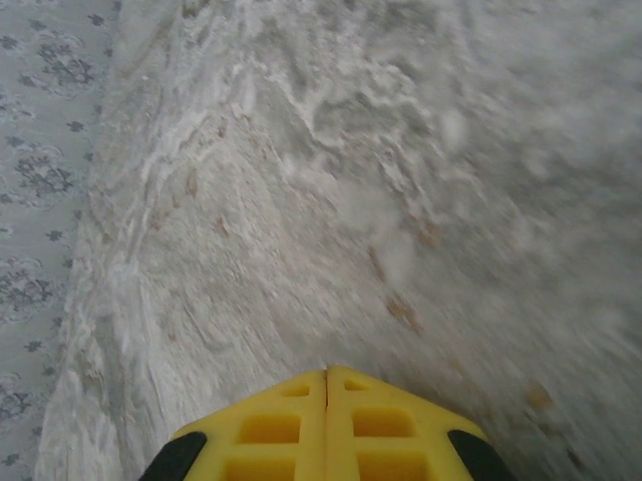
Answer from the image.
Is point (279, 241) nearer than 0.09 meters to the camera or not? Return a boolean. False
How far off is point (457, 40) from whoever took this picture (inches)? Around 3.7 inches
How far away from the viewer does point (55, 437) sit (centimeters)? Around 32.0 centimeters
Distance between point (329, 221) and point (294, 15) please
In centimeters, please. Around 8.8 centimeters
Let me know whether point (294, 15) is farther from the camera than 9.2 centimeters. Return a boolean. True
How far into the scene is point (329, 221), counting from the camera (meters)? Around 0.118 meters
